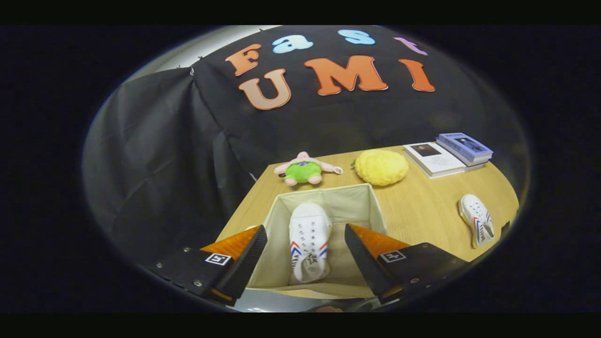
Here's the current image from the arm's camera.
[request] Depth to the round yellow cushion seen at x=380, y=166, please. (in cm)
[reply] Roughly 34 cm
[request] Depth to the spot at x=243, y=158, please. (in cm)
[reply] Roughly 89 cm
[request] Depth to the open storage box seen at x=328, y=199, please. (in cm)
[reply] Roughly 27 cm
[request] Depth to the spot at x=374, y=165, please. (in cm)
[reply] Roughly 35 cm
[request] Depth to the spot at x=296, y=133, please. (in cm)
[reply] Roughly 71 cm
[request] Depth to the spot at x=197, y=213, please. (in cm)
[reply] Roughly 66 cm
